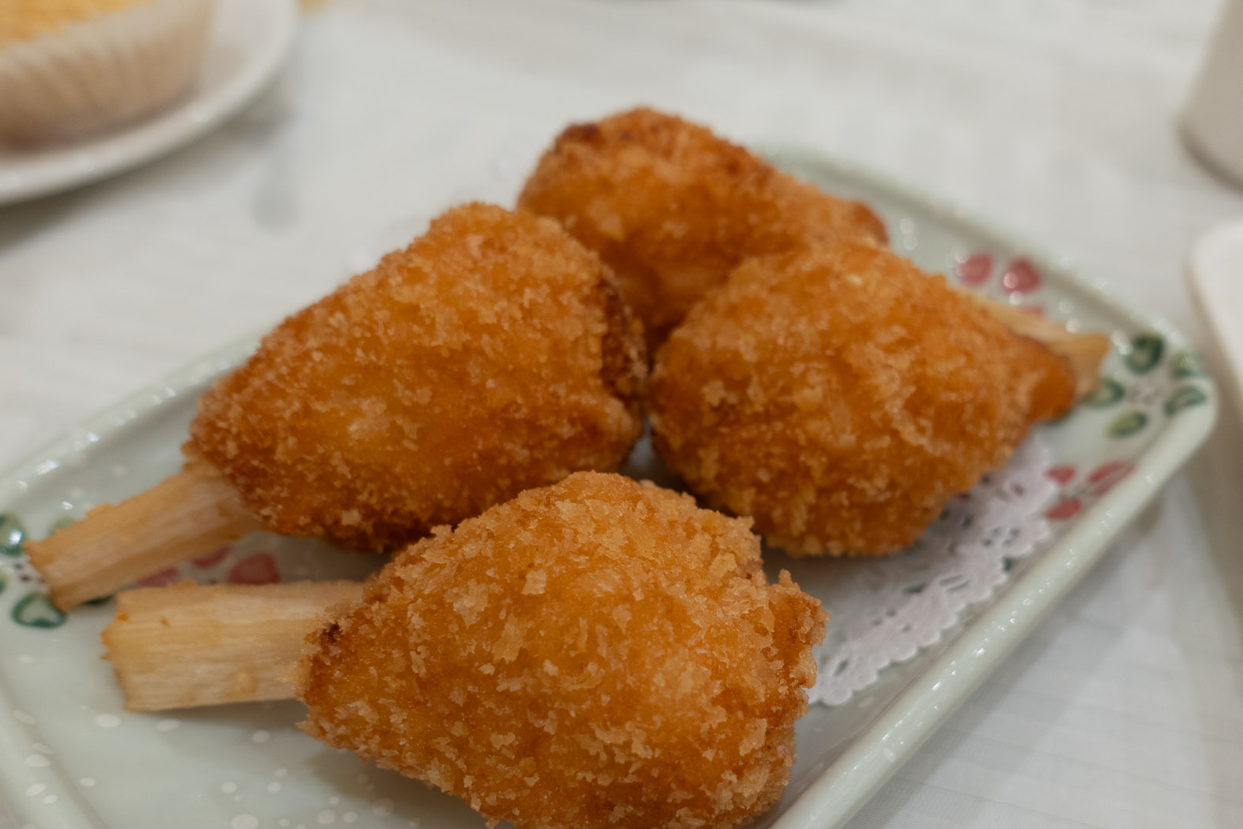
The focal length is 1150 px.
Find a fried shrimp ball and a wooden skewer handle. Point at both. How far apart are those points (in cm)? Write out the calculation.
Fried shrimp ball: pixel (576, 665), depth ≈ 11.9 cm
Wooden skewer handle: pixel (215, 639), depth ≈ 13.4 cm
Offset in the image plane ≈ 4.3 cm
Depth offset = 13.4 − 11.9 = 1.5 cm
Distance = √(offset in the image plane² + depth offset²) = √(4.3² + 1.5²) = 4.6 cm
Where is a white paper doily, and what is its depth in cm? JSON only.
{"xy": [922, 574], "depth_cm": 15.9}
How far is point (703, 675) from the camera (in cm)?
11.9
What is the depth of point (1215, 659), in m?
0.158
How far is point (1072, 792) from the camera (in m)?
0.142
